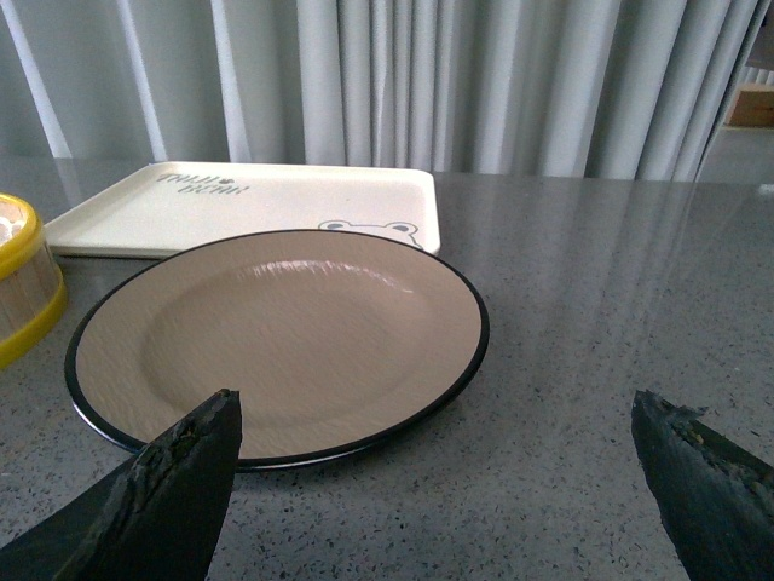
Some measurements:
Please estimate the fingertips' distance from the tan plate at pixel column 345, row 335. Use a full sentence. The tan plate at pixel column 345, row 335 lies roughly 0.207 m from the fingertips.
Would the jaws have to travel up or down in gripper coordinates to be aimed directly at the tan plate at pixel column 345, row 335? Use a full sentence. For pointing at the tan plate at pixel column 345, row 335, the required vertical shift in the end effector's frame is down.
